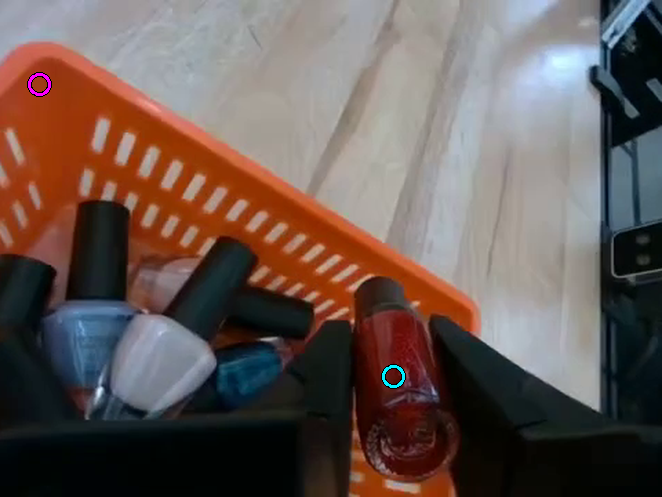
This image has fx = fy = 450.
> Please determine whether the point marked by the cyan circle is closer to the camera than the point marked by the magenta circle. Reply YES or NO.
YES
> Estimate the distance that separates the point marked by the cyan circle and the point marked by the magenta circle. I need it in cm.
About 10.5 cm, straight-line.
